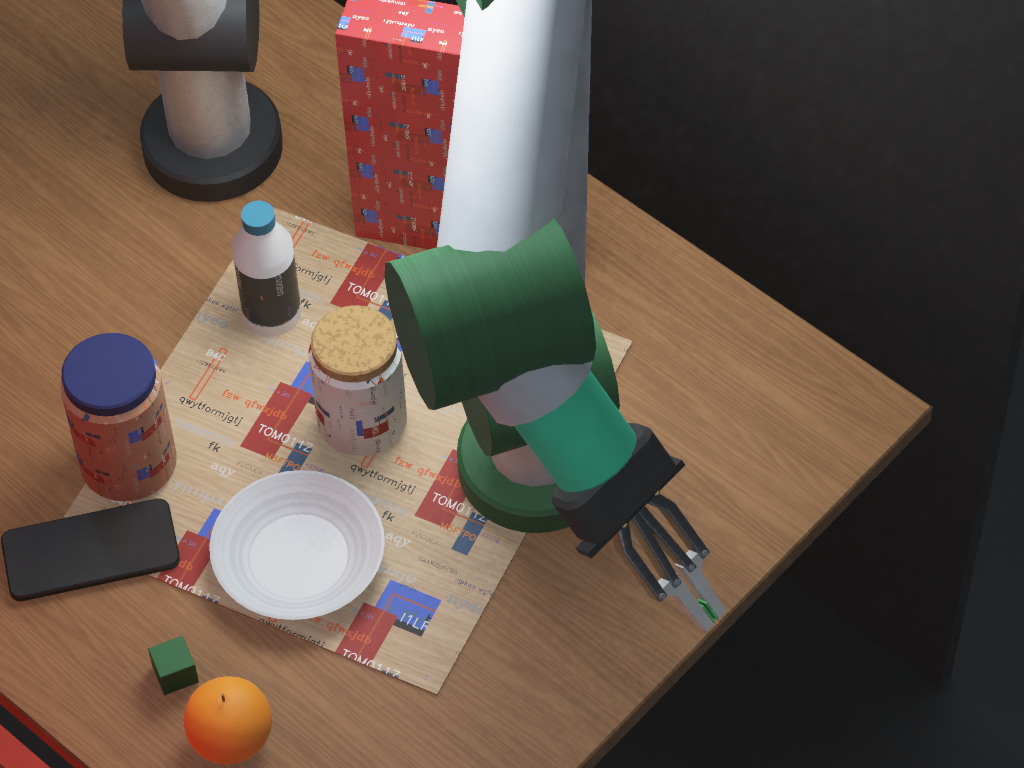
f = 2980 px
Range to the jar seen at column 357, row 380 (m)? 2.60
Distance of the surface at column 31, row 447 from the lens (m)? 2.72
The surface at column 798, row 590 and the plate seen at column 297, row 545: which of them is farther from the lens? surface at column 798, row 590
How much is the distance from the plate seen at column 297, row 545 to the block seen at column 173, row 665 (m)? 0.17
